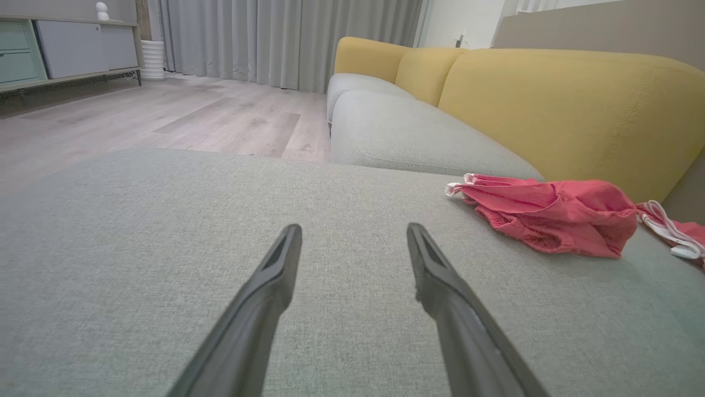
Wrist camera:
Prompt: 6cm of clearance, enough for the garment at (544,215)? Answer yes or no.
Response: No.

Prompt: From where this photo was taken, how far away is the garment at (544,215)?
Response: About 278mm.

